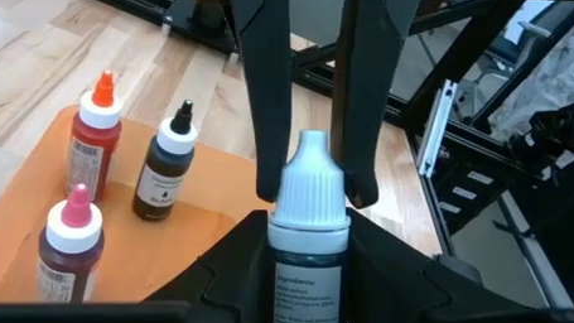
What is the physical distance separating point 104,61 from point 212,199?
24.2 centimetres

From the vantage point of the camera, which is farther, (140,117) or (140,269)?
(140,117)

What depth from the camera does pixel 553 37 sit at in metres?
2.93

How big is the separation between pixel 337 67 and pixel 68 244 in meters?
0.18

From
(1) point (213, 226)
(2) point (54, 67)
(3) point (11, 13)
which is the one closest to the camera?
(1) point (213, 226)

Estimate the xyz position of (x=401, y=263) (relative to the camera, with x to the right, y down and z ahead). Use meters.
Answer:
(0.020, 0.018, 0.074)

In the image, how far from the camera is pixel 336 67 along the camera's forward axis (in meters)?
0.10

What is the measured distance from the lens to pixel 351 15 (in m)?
0.09

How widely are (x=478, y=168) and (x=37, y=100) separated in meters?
0.69

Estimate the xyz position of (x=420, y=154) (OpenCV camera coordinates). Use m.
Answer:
(0.204, -0.011, 0.638)

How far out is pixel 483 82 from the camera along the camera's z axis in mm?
3600

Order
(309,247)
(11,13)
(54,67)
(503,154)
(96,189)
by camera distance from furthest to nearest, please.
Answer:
(503,154) > (11,13) > (54,67) > (96,189) > (309,247)

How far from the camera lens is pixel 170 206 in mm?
346

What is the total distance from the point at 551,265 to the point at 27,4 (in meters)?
2.59

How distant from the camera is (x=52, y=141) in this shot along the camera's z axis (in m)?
0.30

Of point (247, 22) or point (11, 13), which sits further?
point (11, 13)

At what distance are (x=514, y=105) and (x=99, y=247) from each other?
3242mm

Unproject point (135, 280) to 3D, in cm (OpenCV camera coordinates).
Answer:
(-11.6, 9.1, 30.8)

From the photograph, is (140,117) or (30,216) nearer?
(30,216)

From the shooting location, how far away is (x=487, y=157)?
2.411ft

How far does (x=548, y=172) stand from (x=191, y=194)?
67.4 cm

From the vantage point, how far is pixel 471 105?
3313 millimetres

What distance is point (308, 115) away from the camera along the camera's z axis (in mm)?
602
